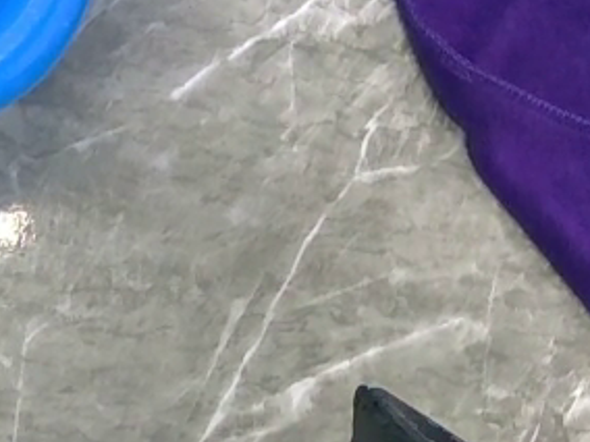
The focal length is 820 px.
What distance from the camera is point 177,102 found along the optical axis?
32.5cm

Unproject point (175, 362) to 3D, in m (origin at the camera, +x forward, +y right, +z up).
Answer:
(0.314, -0.047, -0.055)

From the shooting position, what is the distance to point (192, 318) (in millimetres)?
318

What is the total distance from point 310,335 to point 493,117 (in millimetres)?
125

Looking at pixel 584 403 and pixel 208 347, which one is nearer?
pixel 208 347

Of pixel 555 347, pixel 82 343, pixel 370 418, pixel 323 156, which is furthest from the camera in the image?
pixel 555 347

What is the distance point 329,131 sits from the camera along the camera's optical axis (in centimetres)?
34.8

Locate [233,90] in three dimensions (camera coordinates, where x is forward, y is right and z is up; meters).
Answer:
(0.335, -0.025, 0.052)

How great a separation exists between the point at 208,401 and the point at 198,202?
0.08 metres

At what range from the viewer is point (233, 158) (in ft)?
1.09

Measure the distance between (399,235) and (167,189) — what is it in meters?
0.10

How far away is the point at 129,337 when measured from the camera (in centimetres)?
30.9

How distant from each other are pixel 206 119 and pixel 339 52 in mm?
65

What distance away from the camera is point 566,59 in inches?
15.42

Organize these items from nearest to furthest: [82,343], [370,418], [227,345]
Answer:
[370,418] → [82,343] → [227,345]

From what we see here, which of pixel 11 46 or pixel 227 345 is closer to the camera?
pixel 11 46

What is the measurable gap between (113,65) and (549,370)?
0.23 m

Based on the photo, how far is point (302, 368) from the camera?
0.33 meters

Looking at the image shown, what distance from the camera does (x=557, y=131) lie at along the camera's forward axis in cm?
38.3

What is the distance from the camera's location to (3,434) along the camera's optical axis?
0.942ft

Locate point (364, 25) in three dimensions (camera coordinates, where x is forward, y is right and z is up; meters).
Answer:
(0.358, 0.028, 0.081)

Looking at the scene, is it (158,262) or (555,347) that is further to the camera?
(555,347)

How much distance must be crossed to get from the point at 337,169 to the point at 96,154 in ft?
0.33
